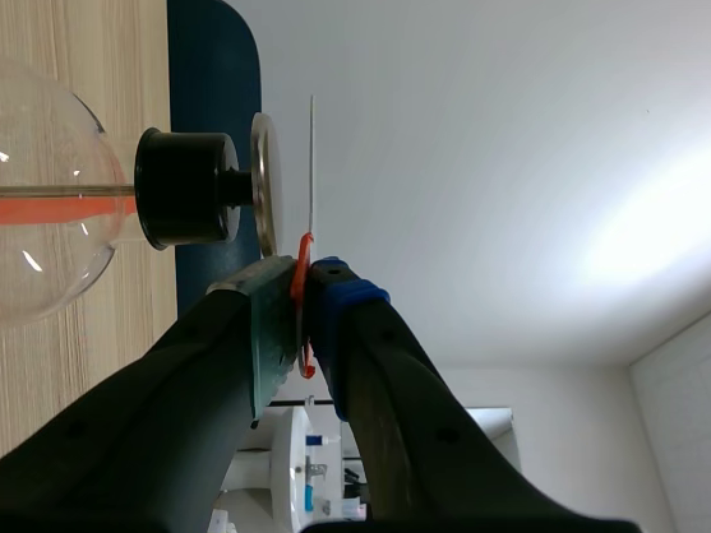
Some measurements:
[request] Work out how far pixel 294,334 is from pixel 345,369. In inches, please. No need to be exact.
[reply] 1
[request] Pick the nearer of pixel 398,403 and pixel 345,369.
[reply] pixel 398,403
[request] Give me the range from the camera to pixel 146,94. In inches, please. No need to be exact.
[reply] 18
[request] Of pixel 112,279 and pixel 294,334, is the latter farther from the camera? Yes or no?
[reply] No
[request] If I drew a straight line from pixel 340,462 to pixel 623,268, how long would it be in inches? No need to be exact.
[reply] 59
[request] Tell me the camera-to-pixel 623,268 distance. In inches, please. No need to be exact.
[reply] 68
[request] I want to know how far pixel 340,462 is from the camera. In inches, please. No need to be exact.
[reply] 93
